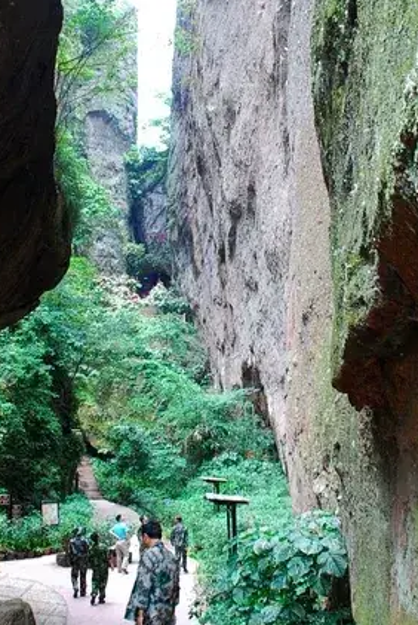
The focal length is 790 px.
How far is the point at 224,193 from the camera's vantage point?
16.2 meters

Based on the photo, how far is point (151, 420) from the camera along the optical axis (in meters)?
20.2

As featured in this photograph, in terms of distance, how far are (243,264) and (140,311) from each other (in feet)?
31.1

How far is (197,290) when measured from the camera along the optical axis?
23.7m

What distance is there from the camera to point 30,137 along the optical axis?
26.5 ft

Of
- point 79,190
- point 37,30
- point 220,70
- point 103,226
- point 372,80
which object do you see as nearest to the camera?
point 372,80

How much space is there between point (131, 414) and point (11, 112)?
14065 mm

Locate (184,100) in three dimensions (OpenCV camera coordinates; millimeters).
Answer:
(-731, -6360, 23196)

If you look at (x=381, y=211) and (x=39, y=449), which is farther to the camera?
(x=39, y=449)

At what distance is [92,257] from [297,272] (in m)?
21.3

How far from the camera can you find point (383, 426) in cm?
495

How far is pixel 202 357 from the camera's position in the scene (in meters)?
22.8

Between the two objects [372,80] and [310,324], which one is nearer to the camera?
[372,80]

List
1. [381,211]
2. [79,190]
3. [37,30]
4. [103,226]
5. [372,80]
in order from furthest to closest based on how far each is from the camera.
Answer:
1. [103,226]
2. [79,190]
3. [37,30]
4. [372,80]
5. [381,211]

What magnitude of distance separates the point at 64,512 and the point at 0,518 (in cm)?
388

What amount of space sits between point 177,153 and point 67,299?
858 cm

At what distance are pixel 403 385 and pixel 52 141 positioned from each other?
580 cm

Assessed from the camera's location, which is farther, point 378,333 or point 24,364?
point 24,364

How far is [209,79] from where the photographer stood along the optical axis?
56.1 ft

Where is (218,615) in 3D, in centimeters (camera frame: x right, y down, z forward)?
(8, 261, 711)

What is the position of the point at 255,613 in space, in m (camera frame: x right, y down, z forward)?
(0.36, 2.33, 6.37)

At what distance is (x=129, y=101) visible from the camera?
1340 inches

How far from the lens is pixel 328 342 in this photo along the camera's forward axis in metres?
7.33
